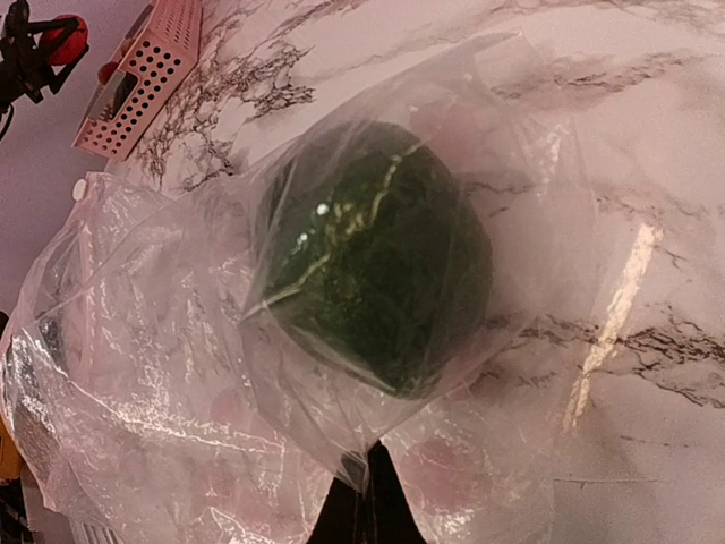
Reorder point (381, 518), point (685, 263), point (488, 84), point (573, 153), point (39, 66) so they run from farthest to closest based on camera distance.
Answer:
point (39, 66), point (488, 84), point (573, 153), point (685, 263), point (381, 518)

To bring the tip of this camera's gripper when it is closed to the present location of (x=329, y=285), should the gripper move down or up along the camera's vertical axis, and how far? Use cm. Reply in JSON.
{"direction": "up", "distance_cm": 4.8}

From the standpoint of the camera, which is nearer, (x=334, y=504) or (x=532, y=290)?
(x=334, y=504)

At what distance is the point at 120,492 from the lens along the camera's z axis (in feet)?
0.643

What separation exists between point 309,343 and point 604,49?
0.497 feet

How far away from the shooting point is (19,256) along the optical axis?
570 millimetres

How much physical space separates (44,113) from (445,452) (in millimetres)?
802

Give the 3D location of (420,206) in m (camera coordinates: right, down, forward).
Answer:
(0.016, -0.015, 0.093)

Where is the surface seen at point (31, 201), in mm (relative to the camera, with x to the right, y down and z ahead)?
(-609, -128, 557)

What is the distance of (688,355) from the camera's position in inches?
3.08

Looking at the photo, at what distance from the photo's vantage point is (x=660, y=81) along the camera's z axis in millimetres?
98

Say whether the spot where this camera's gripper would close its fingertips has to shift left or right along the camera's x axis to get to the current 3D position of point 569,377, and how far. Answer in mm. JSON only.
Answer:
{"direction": "right", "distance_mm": 62}

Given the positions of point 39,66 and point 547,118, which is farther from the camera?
point 39,66

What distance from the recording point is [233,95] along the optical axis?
0.971ft

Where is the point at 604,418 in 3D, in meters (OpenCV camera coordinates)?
(0.071, 0.042, 0.089)

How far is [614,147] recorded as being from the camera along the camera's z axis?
10.6 centimetres

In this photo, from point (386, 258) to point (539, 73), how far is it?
0.109 m

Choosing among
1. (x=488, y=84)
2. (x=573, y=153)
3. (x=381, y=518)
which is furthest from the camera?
(x=488, y=84)

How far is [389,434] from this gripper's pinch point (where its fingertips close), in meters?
0.037

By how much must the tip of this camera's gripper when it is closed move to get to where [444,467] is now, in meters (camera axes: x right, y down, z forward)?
(0.028, 0.012, 0.020)

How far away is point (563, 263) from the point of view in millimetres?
109

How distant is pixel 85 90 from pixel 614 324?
32.45 inches

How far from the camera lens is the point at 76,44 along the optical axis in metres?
0.353

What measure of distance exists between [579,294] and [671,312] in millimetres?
30

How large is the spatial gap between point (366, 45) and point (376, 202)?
16.2cm

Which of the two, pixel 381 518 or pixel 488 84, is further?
pixel 488 84

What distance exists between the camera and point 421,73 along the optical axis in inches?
6.58
